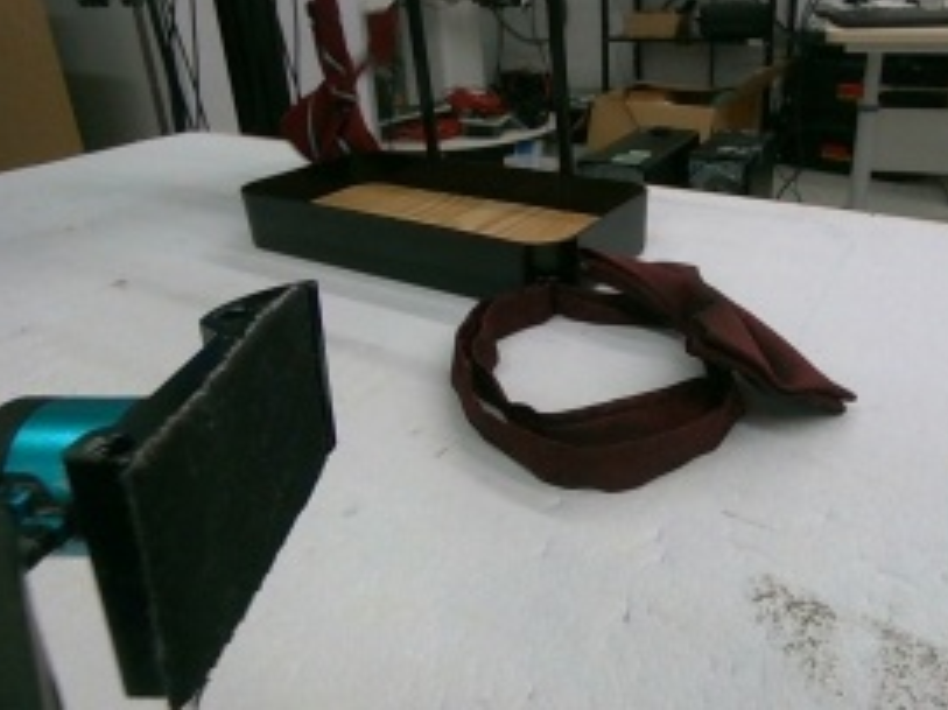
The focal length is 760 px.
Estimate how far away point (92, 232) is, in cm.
43.2
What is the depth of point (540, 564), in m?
0.18
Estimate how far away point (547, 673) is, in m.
0.15
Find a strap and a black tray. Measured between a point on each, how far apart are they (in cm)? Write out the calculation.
Strap: at (606, 445), depth ≈ 20.4 cm
Black tray: at (449, 260), depth ≈ 32.6 cm
Offset in the image plane ≈ 8.1 cm
Depth offset = 32.6 − 20.4 = 12.2 cm
Straight-line distance = √(offset in the image plane² + depth offset²) = √(8.1² + 12.2²) = 14.6 cm
